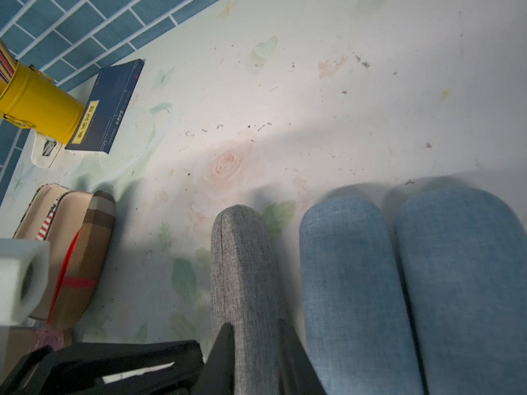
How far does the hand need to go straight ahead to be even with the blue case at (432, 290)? 2.8cm
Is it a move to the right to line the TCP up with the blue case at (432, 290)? yes
